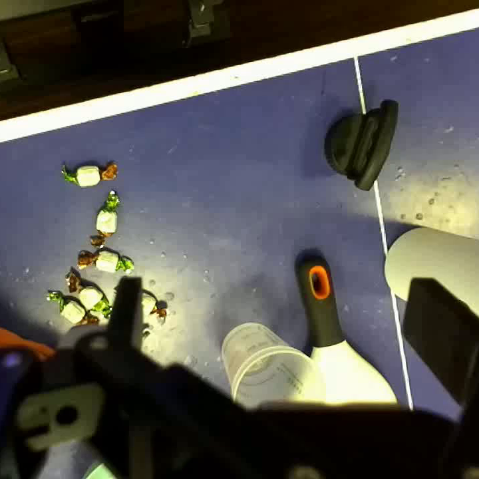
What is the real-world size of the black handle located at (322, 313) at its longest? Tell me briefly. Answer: My estimate is 111 mm.
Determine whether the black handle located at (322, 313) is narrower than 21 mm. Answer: No
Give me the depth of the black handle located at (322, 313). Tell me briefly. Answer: 560 mm from the camera.
